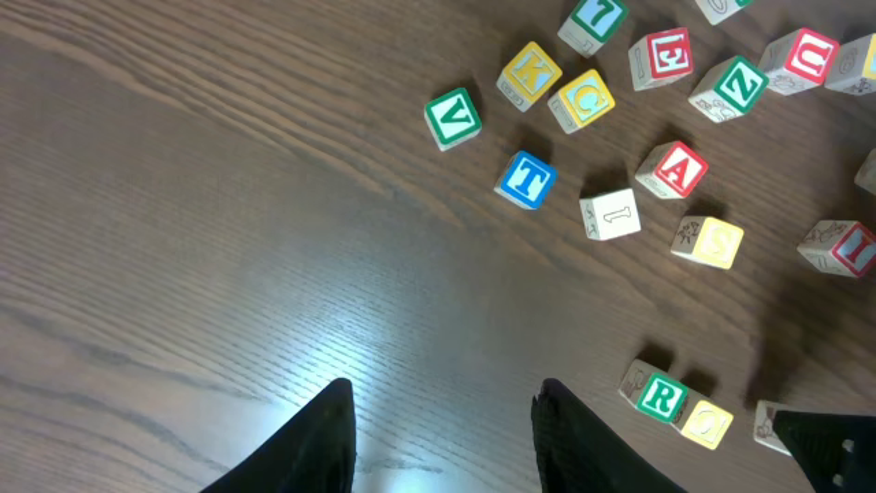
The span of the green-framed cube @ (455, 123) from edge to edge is 3.3 centimetres.
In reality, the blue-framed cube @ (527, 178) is 3.3 centimetres wide.
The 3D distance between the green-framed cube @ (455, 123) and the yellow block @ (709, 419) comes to 27.9 centimetres.
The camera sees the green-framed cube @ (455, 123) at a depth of 29.6 centimetres.
